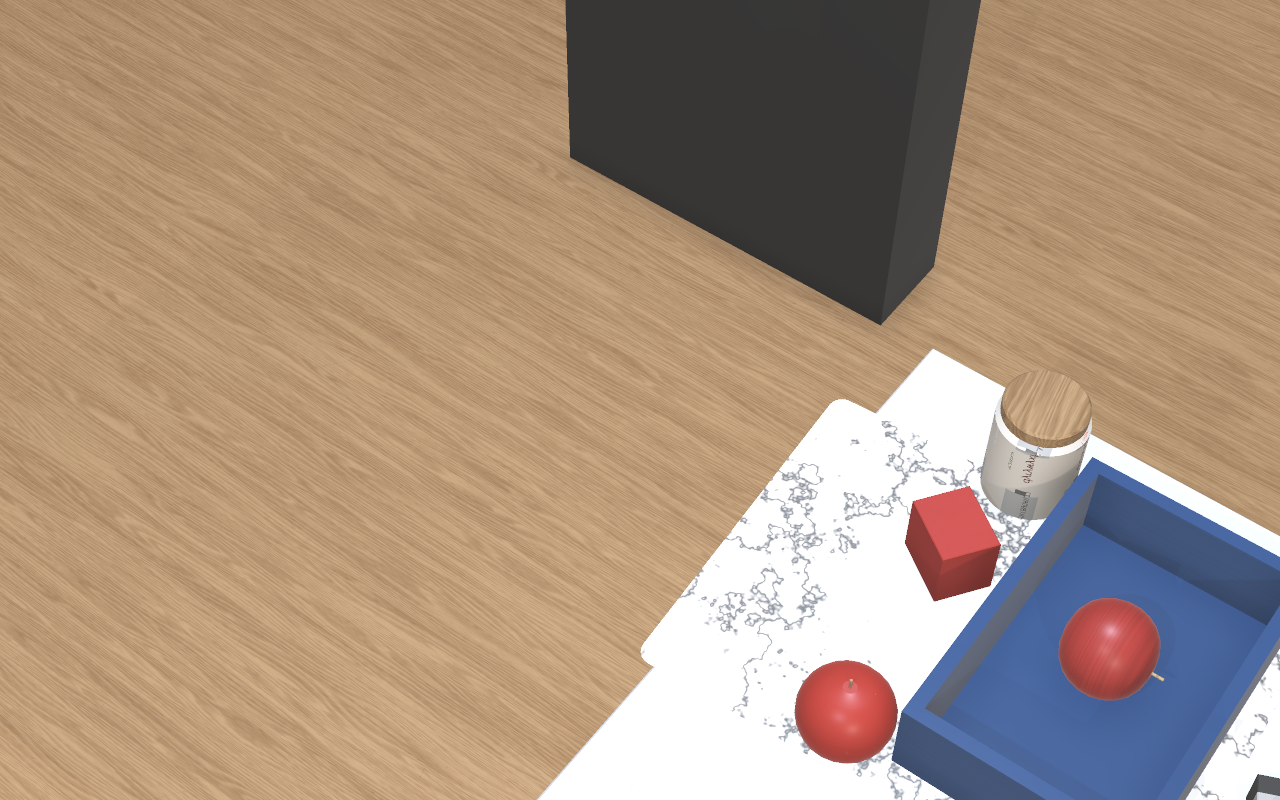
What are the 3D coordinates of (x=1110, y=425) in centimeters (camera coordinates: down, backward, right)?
(3.7, -285.0, 68.1)

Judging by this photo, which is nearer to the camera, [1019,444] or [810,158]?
[1019,444]

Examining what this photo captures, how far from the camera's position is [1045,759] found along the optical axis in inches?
60.41

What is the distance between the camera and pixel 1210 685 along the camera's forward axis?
5.175 feet

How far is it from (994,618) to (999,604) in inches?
0.48

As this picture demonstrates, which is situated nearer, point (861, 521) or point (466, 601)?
point (861, 521)

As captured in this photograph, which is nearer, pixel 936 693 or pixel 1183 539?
pixel 936 693

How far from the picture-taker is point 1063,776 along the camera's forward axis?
60.05 inches

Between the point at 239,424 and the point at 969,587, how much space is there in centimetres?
148.6

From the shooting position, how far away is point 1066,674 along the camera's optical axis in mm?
1545

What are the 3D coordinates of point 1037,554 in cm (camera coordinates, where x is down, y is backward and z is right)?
(12.3, -156.9, 31.7)

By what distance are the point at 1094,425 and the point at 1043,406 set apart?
1279 mm

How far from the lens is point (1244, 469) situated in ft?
9.189

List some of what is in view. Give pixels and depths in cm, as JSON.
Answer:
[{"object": "jar", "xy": [1036, 443], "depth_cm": 160.2}]

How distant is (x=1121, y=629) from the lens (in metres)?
1.516

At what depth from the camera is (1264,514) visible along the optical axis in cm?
275.1

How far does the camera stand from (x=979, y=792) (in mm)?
1485

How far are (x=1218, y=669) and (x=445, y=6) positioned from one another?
2205mm
